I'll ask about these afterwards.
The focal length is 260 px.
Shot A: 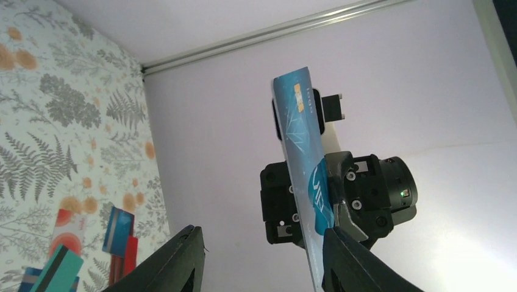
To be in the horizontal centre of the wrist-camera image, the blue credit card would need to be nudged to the right.
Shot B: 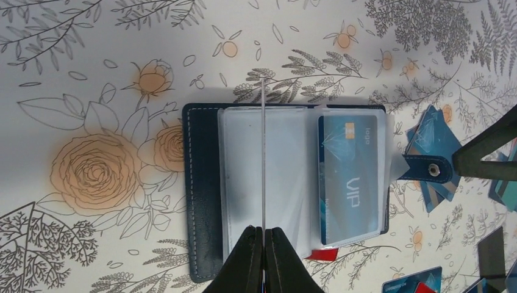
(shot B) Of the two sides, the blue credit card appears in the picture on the right.
